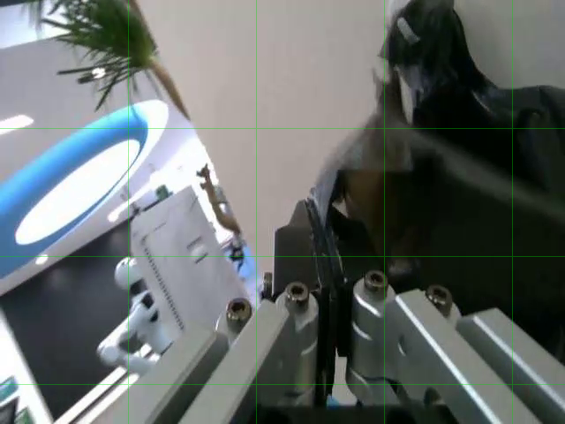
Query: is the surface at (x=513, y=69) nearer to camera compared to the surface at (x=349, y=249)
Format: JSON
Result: {"value": false}
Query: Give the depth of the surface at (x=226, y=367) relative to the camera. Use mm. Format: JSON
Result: {"value_mm": 66}
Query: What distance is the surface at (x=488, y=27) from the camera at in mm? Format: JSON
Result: {"value_mm": 228}
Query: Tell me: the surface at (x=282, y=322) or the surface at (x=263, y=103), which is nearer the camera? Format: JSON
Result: {"value": "surface at (x=282, y=322)"}
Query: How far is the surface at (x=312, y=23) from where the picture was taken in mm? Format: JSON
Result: {"value_mm": 353}
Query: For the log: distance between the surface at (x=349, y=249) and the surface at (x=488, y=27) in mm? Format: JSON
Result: {"value_mm": 219}
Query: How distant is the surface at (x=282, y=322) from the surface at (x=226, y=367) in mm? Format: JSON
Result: {"value_mm": 18}
